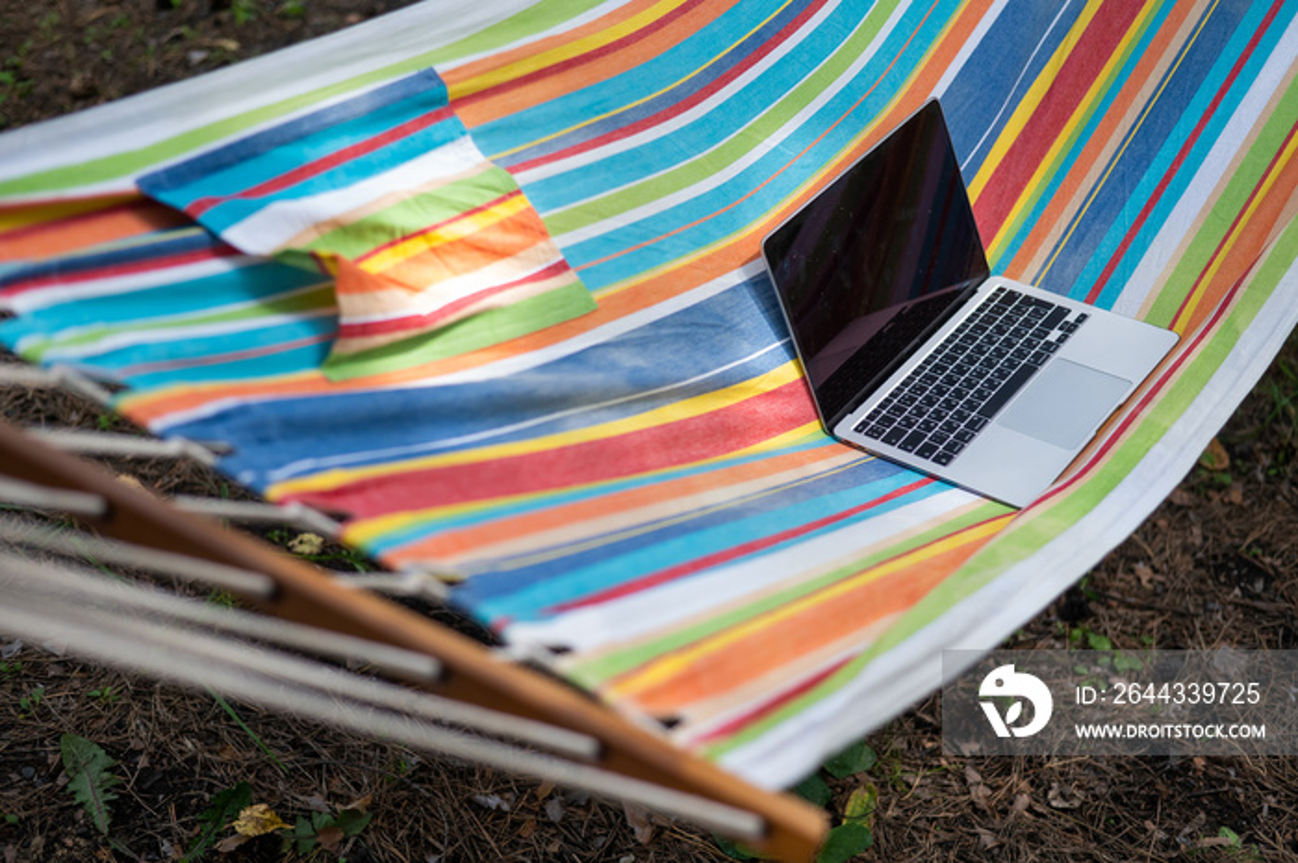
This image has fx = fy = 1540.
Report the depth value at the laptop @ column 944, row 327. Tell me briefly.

The distance from the camera to the laptop @ column 944, row 327 is 1.6 metres.

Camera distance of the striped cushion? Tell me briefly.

The distance between the lens and the striped cushion is 1.3 metres.

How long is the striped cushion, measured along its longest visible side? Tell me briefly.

Judging from the image, the striped cushion is about 0.4 metres long.

